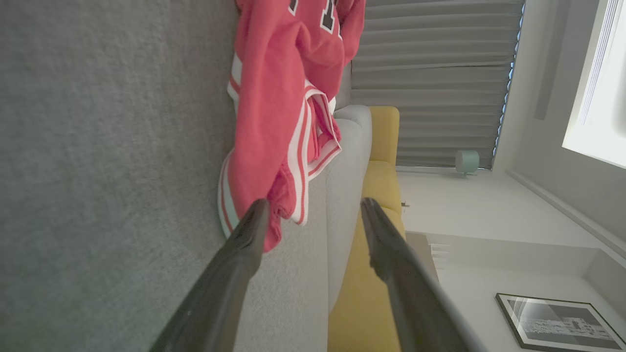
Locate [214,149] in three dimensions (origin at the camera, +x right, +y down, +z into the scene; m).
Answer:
(-0.054, -0.020, 0.131)

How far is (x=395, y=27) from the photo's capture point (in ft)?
10.112

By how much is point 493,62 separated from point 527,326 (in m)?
3.096

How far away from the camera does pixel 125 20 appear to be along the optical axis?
83 mm

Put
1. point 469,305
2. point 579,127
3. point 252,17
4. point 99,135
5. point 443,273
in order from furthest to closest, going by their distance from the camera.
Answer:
point 579,127 → point 443,273 → point 469,305 → point 252,17 → point 99,135

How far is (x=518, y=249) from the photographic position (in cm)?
182.6

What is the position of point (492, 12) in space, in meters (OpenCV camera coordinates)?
(2.190, -2.133, 2.785)

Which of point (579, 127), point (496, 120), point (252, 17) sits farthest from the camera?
point (496, 120)

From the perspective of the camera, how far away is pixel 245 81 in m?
0.106

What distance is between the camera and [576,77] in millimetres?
2297

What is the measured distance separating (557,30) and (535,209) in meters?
2.118

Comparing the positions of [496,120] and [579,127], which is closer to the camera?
[579,127]

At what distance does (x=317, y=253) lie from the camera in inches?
13.33

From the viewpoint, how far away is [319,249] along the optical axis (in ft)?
1.174

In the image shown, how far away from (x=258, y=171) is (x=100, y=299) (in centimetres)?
7.9

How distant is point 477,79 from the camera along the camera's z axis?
309.0 cm

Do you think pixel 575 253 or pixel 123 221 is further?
pixel 575 253

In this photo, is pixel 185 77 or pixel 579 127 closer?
pixel 185 77

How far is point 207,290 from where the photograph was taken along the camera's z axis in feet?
0.215

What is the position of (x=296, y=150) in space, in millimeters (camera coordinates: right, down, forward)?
(-11, -24, 155)

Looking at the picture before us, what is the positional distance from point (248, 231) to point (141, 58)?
0.079 m

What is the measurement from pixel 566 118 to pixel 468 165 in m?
1.042

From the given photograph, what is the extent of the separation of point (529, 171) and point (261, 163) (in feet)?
12.916
